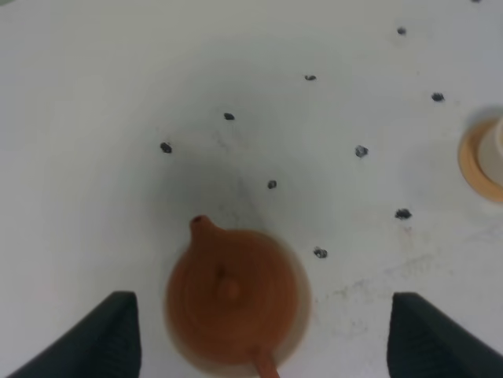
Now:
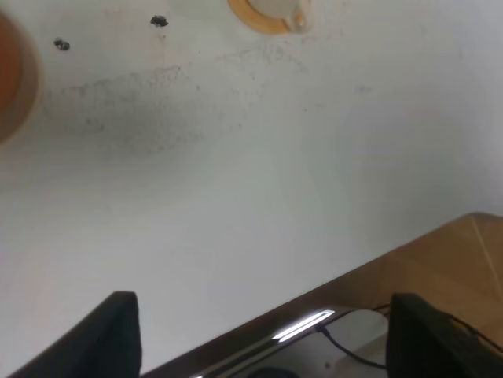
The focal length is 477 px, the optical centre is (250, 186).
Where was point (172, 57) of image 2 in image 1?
[420, 247]
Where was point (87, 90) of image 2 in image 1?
[348, 293]
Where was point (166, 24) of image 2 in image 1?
[409, 215]
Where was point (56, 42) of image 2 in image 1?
[315, 252]
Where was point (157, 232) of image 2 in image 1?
out of view
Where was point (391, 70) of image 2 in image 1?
out of view
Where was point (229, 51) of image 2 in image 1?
[477, 230]
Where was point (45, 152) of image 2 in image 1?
[320, 358]
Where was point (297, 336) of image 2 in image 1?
out of view
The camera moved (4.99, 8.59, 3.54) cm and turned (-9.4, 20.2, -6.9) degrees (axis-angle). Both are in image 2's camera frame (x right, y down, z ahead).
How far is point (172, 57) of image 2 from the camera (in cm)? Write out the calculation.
Match in image 1: (420, 247)
Lens distortion: small
Without the rotation = (420, 247) rotated by (9.4, -20.2, 6.9) degrees = (241, 175)
Disparity in y = 175 - 57 = 118 px
Pixels from centre = 175 - 186 = -11 px
Depth = (focal length × move down - pixels from centre × move ahead) / disparity = (477 × 8.59 - (-11) × 3.54) / 118 = (4097.43 - (-38.94)) / 118 = 4136.37 / 118 = 35.1 cm
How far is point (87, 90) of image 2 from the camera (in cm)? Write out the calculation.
Match in image 1: (348, 293)
Lens distortion: small
Without the rotation = (348, 293) rotated by (9.4, -20.2, 6.9) degrees = (169, 213)
Disparity in y = 213 - 90 = 123 px
Pixels from centre = 213 - 186 = 27 px
Depth = (focal length × move down - pixels from centre × move ahead) / disparity = (477 × 8.59 - 27 × 3.54) / 123 = (4097.43 - 95.58) / 123 = 4001.85 / 123 = 32.5 cm
